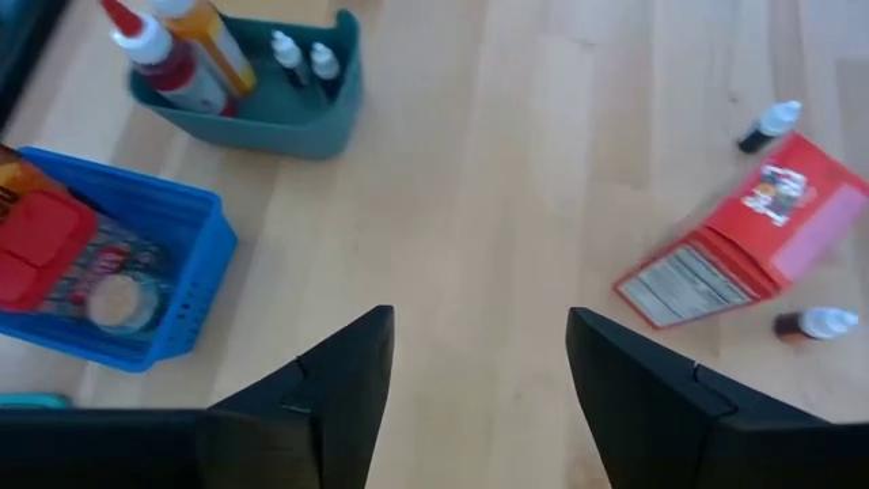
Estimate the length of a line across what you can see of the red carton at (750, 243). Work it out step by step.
Actual span ≈ 13.1 cm
Opposite edges: (652, 325), (843, 166)
Span in pixels = √((843 − 652)² + (325 − 166)²) = 249 px
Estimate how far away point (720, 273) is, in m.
0.199
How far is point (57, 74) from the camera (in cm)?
37.9
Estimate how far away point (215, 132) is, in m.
0.313
